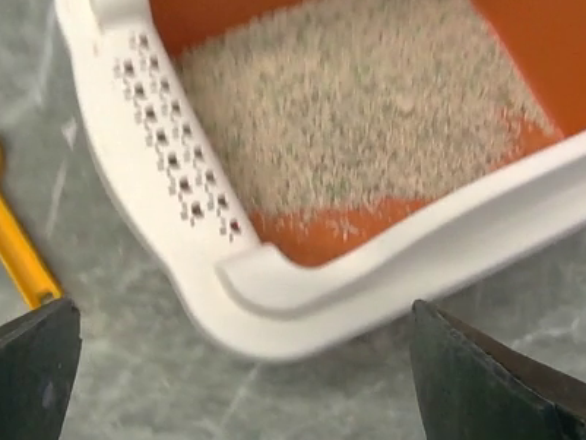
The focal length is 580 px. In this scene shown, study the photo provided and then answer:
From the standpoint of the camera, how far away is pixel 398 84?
47.0 cm

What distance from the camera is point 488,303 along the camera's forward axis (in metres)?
0.444

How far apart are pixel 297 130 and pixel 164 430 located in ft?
0.768

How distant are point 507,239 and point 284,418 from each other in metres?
0.188

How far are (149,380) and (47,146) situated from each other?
0.625 ft

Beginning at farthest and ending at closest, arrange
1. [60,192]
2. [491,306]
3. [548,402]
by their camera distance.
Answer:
[491,306], [60,192], [548,402]

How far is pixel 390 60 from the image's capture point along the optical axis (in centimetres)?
47.7

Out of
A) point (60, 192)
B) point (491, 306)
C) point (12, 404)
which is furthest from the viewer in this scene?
point (491, 306)

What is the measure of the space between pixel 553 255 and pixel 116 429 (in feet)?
1.168

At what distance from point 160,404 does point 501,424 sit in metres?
0.325

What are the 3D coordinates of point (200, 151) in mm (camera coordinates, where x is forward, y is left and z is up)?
(329, 53, 39)

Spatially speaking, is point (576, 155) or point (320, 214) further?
point (320, 214)

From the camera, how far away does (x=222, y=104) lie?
1.423ft

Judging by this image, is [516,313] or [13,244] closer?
[13,244]

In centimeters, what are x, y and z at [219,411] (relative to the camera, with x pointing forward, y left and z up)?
(38.4, 5.0, -13.0)

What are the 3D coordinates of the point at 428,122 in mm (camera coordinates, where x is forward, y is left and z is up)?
(467, -108, 78)

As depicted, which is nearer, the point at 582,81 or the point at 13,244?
the point at 13,244

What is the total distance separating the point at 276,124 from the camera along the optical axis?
435 mm

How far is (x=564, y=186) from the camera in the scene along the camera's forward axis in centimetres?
33.3

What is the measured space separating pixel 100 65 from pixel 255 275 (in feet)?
0.509

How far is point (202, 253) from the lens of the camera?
0.304 metres

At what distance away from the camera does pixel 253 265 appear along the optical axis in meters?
0.292

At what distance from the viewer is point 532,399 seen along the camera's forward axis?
0.085m
